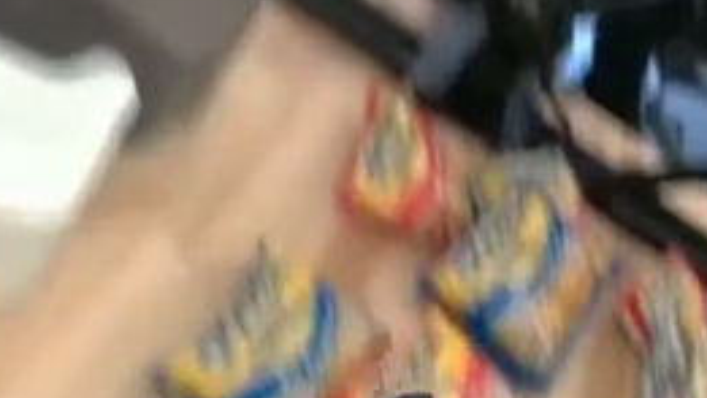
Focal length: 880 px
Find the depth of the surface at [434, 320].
About 58.4 centimeters
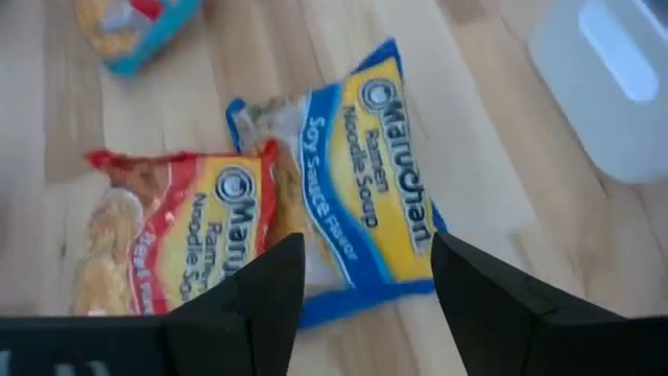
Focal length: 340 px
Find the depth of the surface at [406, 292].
About 17.6 centimeters
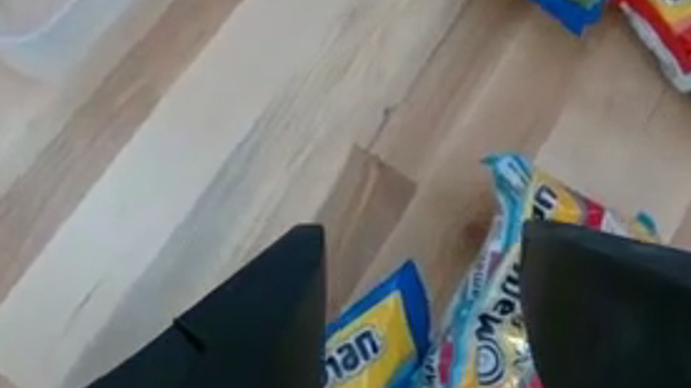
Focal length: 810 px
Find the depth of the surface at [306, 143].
About 41.3 centimeters
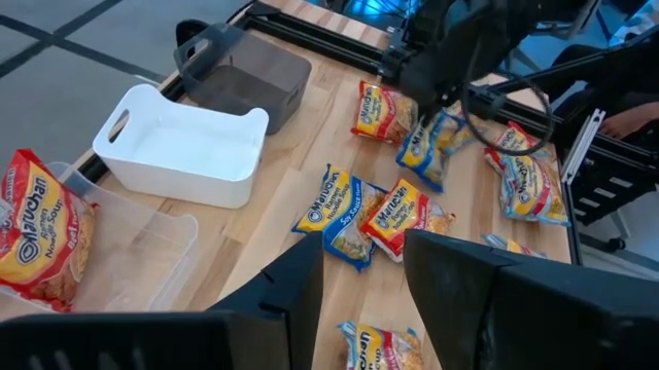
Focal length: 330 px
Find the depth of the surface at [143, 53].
About 177.6 centimeters
